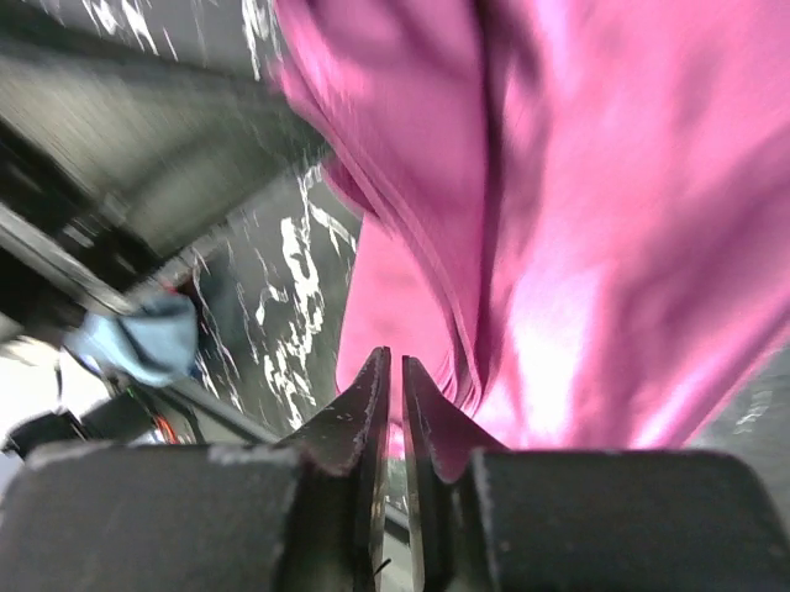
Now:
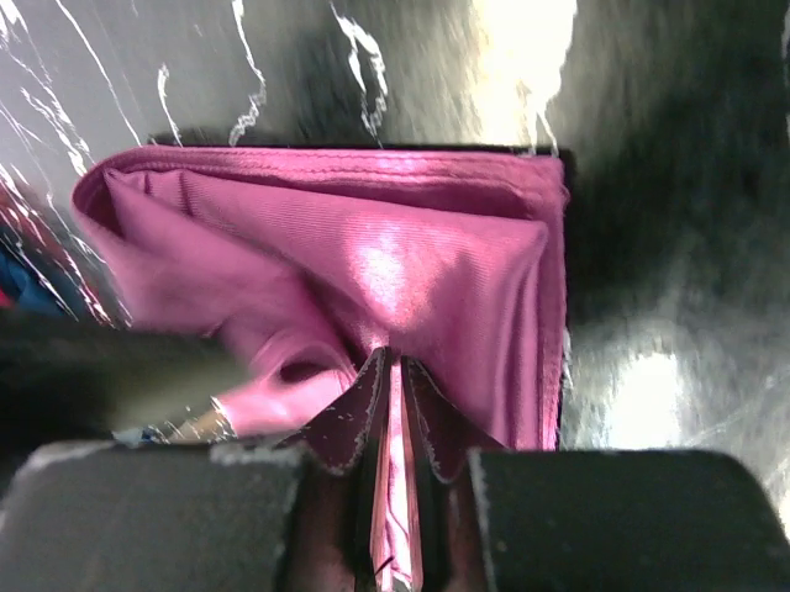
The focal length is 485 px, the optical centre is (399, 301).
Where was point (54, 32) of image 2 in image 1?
out of view
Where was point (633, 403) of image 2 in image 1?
out of view
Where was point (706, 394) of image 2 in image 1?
out of view
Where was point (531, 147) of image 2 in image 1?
out of view
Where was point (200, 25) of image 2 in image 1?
out of view
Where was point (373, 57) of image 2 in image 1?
out of view
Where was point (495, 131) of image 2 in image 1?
out of view
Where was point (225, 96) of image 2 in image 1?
out of view
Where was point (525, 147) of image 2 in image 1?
out of view
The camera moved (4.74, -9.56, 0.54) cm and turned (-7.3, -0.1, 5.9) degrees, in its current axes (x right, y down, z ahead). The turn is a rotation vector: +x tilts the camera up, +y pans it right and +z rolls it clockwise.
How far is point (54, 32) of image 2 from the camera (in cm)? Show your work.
Same point in image 1: out of view, so can't triangulate
Depth by eye ≈ 14.8 cm
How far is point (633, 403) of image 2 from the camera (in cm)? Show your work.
Same point in image 1: out of view, so can't triangulate
Depth by eye ≈ 11.3 cm
